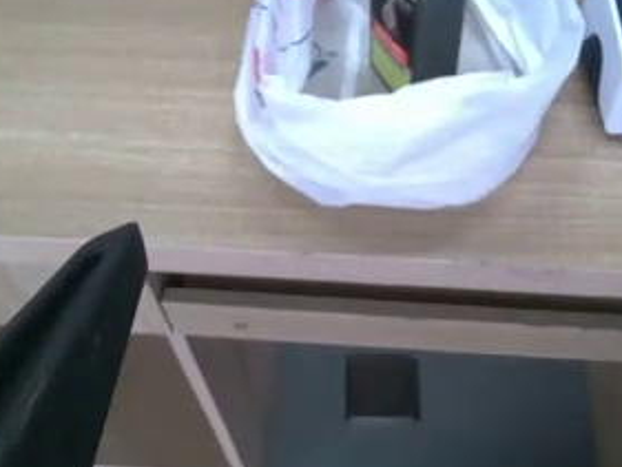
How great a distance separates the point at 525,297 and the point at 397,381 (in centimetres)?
64.1

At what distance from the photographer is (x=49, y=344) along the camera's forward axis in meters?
0.101

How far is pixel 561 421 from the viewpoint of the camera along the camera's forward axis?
3.430 feet

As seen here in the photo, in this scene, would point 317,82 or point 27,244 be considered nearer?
point 27,244

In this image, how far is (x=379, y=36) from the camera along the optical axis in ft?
1.542

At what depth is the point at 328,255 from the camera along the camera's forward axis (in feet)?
1.370

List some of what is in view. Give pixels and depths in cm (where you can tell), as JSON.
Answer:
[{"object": "bag", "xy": [390, 85]}, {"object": "pump bottle", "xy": [417, 7], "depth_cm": 41.4}]

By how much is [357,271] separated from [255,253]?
0.196 feet

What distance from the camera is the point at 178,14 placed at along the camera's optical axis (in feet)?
1.799

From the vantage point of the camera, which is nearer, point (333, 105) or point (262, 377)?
point (333, 105)

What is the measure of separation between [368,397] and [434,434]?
0.368 ft

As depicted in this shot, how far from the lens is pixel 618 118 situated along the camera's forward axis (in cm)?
44.9

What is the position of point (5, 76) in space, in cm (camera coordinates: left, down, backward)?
(20.8, -10.7, -51.5)

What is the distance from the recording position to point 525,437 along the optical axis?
1.035 metres

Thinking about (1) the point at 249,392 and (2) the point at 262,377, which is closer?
(1) the point at 249,392

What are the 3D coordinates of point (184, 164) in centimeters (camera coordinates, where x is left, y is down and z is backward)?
(7.8, -4.2, -46.2)

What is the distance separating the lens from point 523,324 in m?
0.479

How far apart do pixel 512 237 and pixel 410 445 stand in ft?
2.260
